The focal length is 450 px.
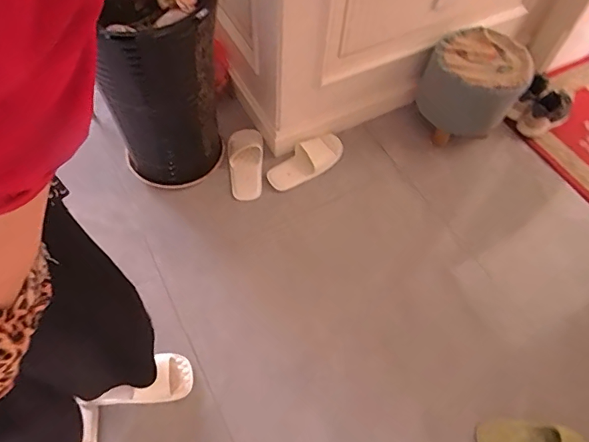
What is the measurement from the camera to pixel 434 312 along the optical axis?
1.24 metres

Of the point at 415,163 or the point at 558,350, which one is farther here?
the point at 415,163

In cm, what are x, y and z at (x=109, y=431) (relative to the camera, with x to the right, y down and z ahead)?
(-41.5, 47.1, 100.3)

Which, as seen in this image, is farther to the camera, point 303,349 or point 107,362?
point 303,349

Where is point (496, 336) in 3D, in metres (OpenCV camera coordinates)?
(0.540, 0.307, 1.194)

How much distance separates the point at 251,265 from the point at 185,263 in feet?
0.62

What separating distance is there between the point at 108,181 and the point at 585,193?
1498mm

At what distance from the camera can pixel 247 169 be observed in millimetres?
1405

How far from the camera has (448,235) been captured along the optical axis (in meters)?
1.36

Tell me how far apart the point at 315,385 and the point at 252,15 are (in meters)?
1.01

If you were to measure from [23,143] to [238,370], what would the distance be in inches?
38.82

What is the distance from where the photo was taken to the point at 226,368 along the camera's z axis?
3.674 feet

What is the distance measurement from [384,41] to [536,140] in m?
0.66

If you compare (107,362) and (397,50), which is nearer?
(107,362)

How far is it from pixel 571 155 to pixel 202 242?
4.068 feet

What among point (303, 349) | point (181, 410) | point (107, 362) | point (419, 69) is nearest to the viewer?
point (107, 362)

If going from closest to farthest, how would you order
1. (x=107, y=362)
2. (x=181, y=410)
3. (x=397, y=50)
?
(x=107, y=362) < (x=181, y=410) < (x=397, y=50)

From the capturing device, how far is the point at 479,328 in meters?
1.21

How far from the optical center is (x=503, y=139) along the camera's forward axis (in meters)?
1.61

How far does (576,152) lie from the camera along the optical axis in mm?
1559

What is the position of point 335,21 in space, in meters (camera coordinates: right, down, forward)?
(0.109, -0.534, 1.196)

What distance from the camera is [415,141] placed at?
150.7 centimetres

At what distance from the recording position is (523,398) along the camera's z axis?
3.590ft
